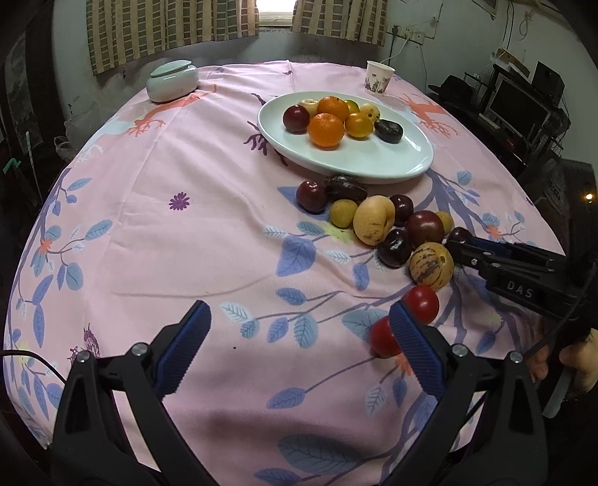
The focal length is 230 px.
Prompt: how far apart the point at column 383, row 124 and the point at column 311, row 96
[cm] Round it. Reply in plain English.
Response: It comes to 14 cm.

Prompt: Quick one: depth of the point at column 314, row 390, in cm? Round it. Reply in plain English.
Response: The depth is 13 cm.

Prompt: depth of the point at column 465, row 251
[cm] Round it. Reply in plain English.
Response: The depth is 18 cm.

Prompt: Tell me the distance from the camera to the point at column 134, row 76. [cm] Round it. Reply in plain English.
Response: Close to 77 cm.

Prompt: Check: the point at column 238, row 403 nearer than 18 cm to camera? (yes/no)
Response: yes

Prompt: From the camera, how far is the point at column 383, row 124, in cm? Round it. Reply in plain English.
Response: Estimated at 31 cm.

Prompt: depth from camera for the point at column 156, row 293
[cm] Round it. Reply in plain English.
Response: 16 cm, roughly.

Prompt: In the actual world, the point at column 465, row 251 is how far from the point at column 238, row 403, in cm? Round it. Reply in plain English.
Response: approx 23 cm

